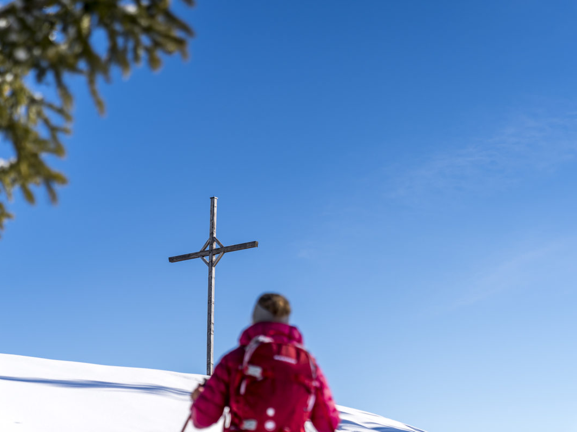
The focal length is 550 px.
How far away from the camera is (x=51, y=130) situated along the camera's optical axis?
361 cm

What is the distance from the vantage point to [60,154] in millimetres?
3511

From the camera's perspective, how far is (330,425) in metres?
3.54

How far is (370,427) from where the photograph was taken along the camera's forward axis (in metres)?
10.2

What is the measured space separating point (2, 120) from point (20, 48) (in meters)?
0.51

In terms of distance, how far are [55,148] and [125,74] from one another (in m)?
0.67

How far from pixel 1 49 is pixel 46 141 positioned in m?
0.93

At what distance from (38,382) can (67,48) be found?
6.73 metres

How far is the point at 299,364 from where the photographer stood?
3.22 m

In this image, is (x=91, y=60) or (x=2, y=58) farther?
(x=2, y=58)

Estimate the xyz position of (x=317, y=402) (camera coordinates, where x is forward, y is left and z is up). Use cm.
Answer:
(346, -18, -117)

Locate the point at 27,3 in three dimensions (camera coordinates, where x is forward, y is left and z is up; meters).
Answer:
(3.20, 1.49, 1.21)

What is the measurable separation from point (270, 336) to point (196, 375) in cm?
893

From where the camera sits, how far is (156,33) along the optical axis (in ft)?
10.9

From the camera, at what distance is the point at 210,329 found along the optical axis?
12680 mm

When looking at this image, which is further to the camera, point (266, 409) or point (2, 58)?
point (2, 58)

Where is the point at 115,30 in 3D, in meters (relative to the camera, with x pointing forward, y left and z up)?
(3.25, 1.00, 1.08)

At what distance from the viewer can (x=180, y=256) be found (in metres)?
14.2

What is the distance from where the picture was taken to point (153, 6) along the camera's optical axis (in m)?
3.27

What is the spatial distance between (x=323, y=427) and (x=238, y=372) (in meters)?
0.73
